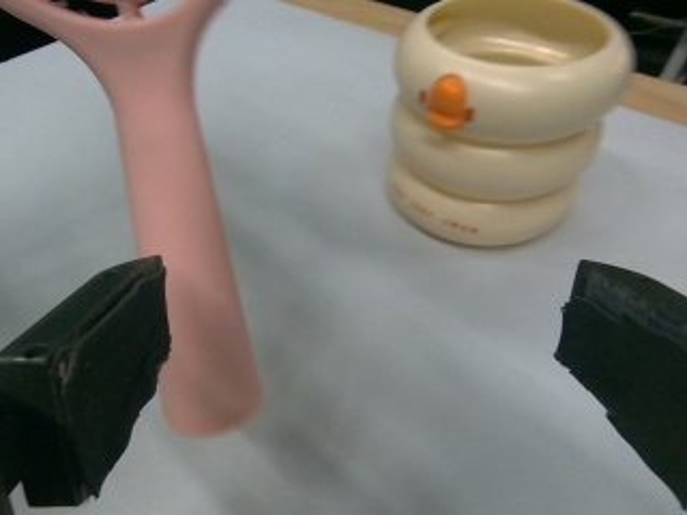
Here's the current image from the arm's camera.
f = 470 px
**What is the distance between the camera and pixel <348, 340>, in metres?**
0.219

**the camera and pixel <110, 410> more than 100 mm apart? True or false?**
false

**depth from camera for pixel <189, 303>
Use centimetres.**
14.6

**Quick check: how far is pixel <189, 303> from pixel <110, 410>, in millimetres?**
78

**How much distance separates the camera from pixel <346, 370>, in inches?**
8.2

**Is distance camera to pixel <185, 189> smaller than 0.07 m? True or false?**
false

